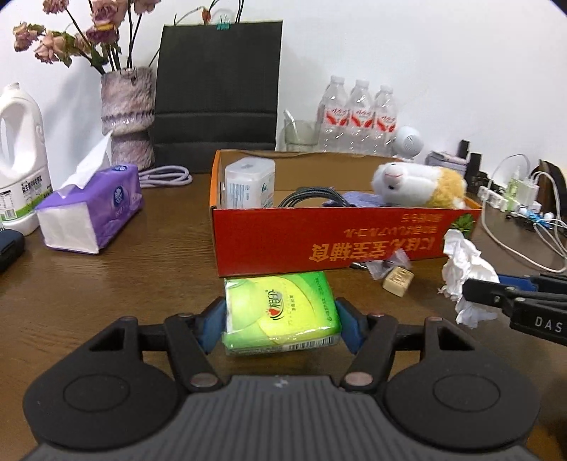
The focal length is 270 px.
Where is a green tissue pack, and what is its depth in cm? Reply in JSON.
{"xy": [272, 312], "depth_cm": 14.0}
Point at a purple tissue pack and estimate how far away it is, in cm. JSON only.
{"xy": [77, 220], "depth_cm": 22.6}
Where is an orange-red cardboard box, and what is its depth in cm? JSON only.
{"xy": [306, 237], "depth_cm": 23.5}
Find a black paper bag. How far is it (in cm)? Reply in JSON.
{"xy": [217, 79], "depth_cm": 44.2}
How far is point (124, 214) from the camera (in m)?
0.307
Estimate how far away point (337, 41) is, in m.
0.500
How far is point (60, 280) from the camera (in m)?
0.208
